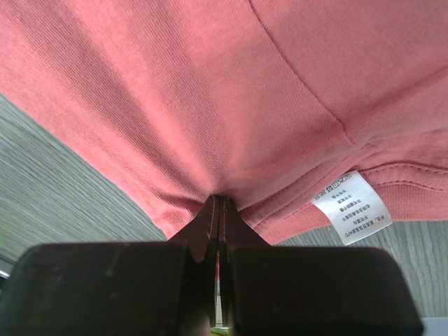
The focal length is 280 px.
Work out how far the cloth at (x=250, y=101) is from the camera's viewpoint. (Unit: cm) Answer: Approximately 10.6cm
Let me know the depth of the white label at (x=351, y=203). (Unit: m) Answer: Approximately 0.132m
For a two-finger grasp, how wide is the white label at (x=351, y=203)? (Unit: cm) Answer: Approximately 2.6cm
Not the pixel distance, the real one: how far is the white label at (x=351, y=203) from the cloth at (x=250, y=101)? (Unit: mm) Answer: Approximately 71mm
